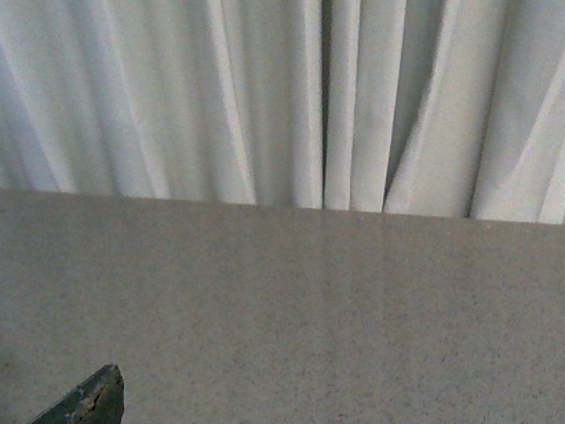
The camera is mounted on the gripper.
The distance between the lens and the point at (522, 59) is 52.8 cm.
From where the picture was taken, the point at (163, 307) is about 52.0 cm away.
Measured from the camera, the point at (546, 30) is 50.2 cm away.
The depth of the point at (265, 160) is 69.4 cm.
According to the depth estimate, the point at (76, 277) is 57.4 cm from the camera.
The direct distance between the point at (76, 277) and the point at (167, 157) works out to 21.3 cm.
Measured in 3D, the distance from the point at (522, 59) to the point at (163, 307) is 41.7 cm.
